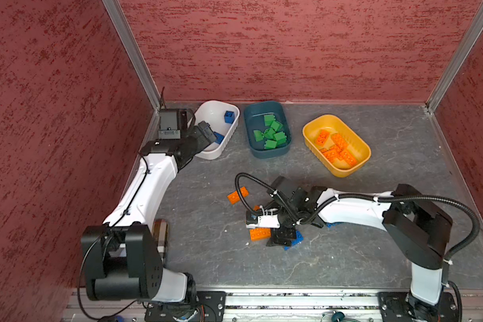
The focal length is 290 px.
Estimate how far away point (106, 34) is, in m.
0.93
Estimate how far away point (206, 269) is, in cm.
82.6
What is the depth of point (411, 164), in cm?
104.9
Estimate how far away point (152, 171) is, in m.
0.55
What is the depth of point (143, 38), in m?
1.04
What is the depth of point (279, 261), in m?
0.84
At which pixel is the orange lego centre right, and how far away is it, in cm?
(333, 157), 104.5 cm
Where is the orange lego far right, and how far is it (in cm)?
(342, 143), 108.0 cm
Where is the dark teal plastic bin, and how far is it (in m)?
(269, 135), 1.104 m
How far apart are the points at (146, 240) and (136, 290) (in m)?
0.08
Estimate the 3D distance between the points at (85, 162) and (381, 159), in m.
0.97
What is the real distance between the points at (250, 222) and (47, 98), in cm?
58.3
